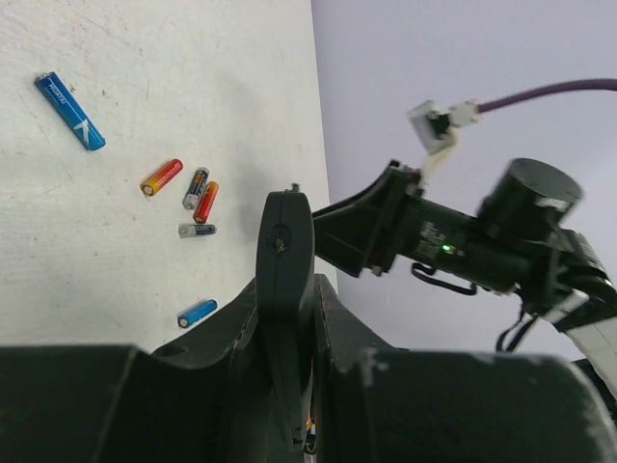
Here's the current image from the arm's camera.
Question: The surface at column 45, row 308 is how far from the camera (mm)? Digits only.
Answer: 186

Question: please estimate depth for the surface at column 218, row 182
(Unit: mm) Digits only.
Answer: 362

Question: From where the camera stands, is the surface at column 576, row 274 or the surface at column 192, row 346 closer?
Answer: surface at column 192, row 346

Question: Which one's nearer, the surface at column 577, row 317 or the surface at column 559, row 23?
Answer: surface at column 577, row 317

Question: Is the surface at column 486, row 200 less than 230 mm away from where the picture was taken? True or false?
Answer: False

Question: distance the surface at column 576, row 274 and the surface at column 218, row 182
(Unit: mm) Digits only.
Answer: 327

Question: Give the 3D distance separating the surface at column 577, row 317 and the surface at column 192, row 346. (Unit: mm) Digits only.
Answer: 358

